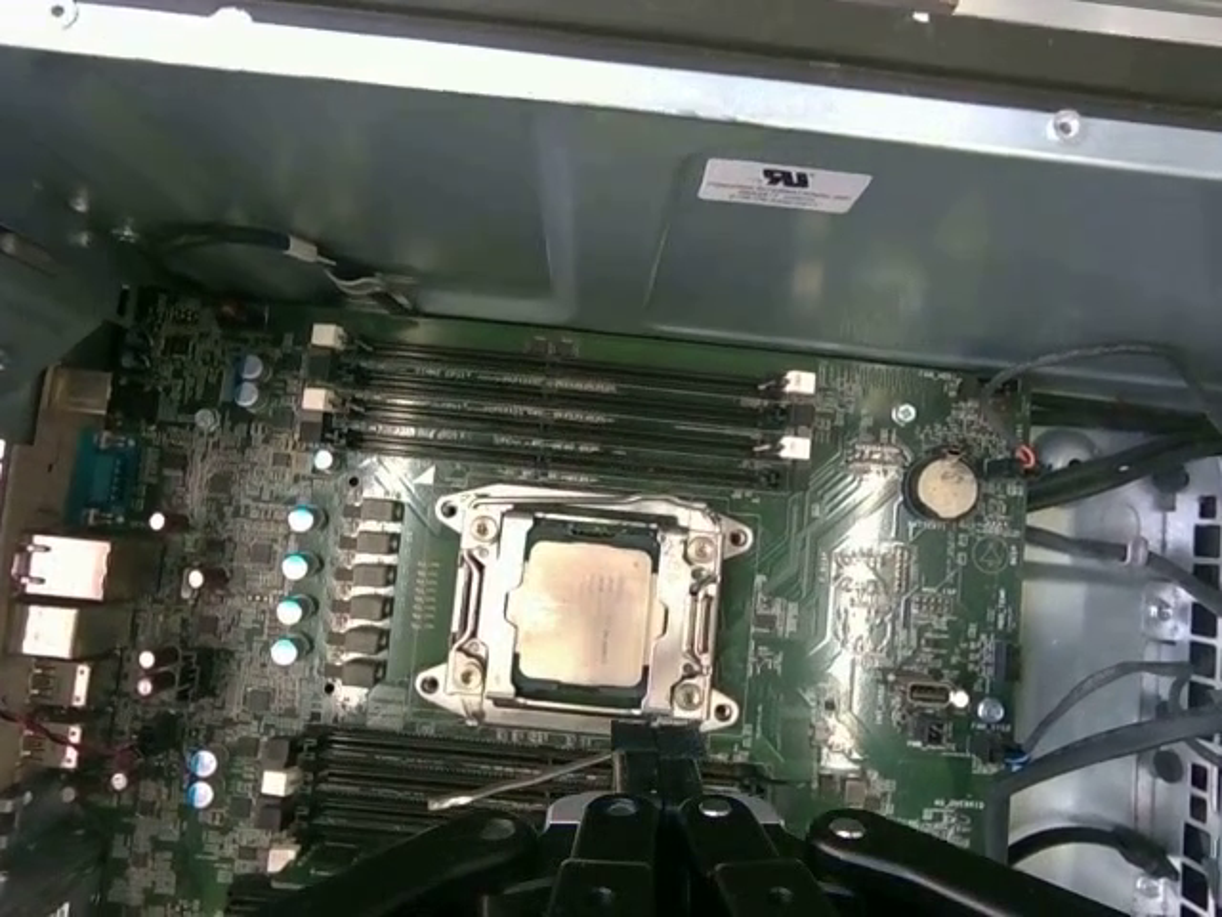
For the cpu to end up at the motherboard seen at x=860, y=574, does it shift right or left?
Right.
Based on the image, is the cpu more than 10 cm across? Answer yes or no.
No.
